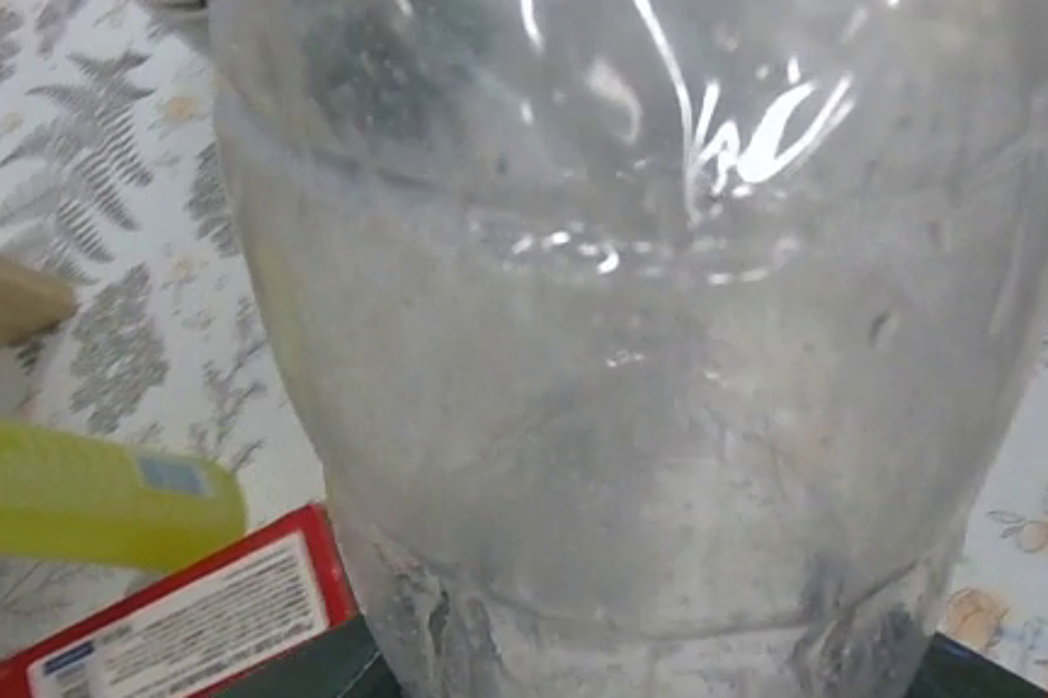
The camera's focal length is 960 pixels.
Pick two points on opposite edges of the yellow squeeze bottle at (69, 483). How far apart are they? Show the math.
Physical span ≈ 4.1 cm
Edges: (62, 558), (75, 435)
Span in the image = √((75 - 62)² + (558 - 435)²) = 124 px
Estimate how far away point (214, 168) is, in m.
0.41
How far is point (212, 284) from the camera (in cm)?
40.2
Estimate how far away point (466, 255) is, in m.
0.07
